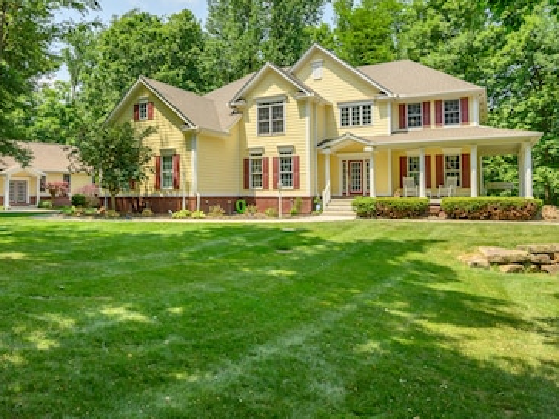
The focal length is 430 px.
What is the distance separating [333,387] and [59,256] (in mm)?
6575

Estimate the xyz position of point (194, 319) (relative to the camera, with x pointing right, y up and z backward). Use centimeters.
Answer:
(-100, -126, -505)

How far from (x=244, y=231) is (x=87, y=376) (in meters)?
10.00

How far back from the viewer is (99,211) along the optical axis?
20339 millimetres

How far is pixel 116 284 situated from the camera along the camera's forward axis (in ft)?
20.9

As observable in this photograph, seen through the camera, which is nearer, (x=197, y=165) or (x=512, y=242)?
(x=512, y=242)

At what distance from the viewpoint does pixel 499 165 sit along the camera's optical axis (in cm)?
3057

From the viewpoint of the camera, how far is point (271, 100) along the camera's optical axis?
22.9 m

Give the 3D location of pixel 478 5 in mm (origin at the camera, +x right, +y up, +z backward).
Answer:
(3285, 3426, -7336)

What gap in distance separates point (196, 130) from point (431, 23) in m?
18.3

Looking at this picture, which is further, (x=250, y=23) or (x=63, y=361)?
(x=250, y=23)

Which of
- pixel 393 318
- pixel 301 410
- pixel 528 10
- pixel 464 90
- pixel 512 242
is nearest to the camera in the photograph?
pixel 301 410

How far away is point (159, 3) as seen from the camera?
32.4m

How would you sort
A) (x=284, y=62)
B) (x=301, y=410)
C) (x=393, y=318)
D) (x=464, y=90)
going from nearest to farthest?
(x=301, y=410) → (x=393, y=318) → (x=464, y=90) → (x=284, y=62)

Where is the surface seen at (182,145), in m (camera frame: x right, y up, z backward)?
(-5.06, 3.32, -21.79)

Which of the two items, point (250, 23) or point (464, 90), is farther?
point (250, 23)

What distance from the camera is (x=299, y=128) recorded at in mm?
22366

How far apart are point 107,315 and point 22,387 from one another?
5.89ft

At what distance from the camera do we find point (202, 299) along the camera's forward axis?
5899mm

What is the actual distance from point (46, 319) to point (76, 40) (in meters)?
18.3

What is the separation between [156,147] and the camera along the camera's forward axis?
885 inches

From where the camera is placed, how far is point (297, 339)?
4.79 metres

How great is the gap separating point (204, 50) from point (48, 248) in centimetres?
2994
